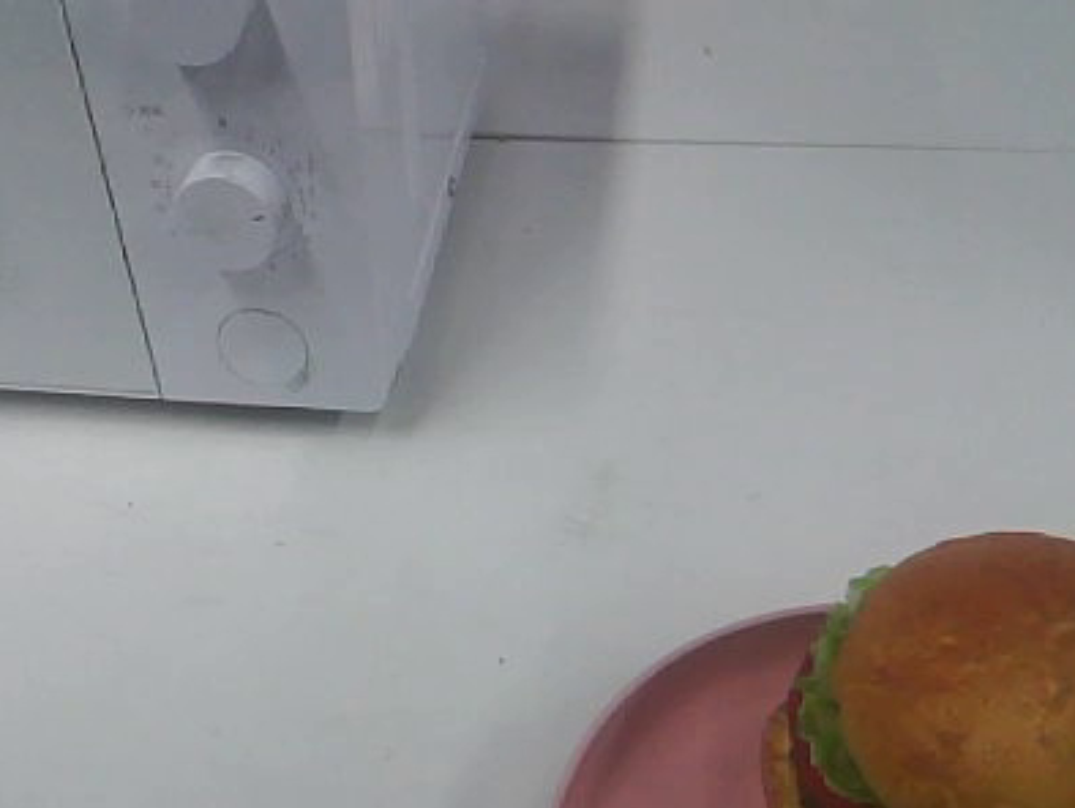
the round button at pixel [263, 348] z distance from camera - 520 millimeters
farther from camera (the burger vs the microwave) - the microwave
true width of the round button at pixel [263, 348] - 35 millimeters
